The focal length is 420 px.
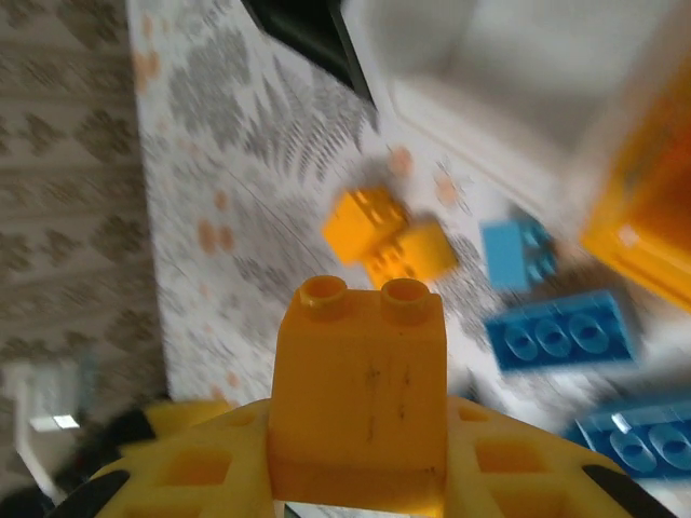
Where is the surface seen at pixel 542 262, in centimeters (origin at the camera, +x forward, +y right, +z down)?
(19.9, 9.2, 0.2)

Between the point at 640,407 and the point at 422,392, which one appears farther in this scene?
the point at 640,407

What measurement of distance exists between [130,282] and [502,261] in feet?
1.906

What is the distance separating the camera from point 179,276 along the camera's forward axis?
1.708 feet

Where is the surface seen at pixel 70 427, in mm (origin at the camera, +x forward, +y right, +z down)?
(256, -171, 104)

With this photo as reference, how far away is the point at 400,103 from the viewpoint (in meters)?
0.214

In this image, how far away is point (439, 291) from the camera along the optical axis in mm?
262

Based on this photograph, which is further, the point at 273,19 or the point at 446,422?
the point at 273,19

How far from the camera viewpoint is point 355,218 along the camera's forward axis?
0.256 m

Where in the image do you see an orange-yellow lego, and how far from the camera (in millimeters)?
(358, 394), 76 millimeters

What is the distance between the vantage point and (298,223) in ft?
1.127

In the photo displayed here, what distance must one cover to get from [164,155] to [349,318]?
1.565 ft

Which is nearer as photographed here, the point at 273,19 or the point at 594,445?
the point at 594,445

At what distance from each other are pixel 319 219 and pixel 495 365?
0.537ft

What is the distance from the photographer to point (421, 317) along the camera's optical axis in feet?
0.265

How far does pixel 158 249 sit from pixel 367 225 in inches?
15.61

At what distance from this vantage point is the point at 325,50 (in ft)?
0.780

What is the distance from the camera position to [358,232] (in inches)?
10.08
